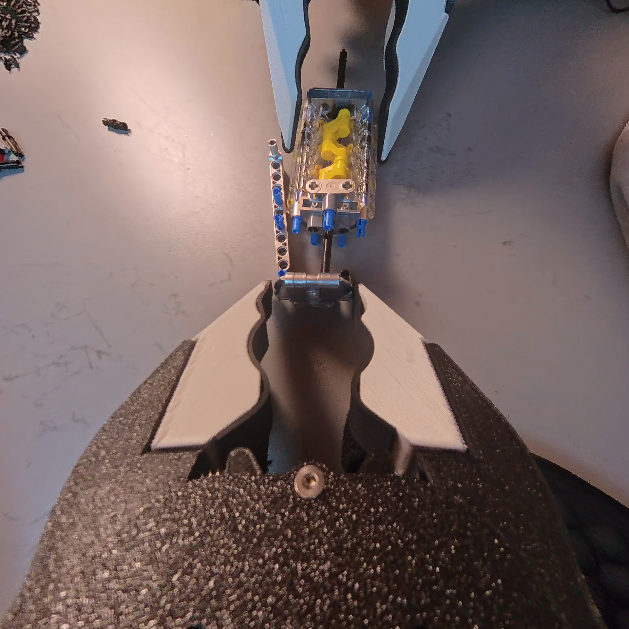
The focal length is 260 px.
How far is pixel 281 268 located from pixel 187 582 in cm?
12.8

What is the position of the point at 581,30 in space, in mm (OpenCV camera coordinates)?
(195, -208, 193)

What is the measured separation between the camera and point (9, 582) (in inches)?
5.11

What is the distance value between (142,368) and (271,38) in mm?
186

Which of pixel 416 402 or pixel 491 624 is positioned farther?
pixel 416 402

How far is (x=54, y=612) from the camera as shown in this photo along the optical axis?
0.128 feet

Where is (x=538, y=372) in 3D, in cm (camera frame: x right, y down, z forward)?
(12.2, 3.2, 14.4)

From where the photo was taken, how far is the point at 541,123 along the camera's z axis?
7.00 inches

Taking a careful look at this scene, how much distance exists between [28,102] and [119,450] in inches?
11.08

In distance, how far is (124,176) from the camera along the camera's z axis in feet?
0.585

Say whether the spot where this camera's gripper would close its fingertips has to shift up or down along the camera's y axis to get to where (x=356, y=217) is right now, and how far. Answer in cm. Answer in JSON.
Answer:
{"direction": "up", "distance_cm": 3.8}

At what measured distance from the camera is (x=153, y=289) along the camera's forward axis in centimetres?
16.1

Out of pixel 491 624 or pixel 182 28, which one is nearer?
pixel 491 624

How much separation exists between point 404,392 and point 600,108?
25.5cm

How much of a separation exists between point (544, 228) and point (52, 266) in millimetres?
306

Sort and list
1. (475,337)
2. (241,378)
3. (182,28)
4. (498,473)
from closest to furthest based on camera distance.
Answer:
(498,473) → (241,378) → (475,337) → (182,28)

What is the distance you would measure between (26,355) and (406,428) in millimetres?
210

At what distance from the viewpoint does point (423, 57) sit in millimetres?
133

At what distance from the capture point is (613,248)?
0.158 meters

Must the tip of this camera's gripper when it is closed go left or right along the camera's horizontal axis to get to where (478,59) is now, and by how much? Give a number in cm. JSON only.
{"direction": "right", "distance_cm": 11.8}

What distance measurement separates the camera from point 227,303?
0.159 metres

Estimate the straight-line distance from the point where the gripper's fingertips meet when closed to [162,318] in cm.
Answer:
9.2

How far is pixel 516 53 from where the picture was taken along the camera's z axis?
0.191 meters

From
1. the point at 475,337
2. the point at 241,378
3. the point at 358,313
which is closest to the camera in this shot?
the point at 241,378

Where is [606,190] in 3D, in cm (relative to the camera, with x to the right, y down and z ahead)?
(18.3, -7.8, 16.6)

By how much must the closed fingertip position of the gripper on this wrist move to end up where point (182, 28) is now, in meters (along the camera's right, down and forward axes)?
(-0.102, -0.207, 0.052)

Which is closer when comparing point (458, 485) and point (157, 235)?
point (458, 485)
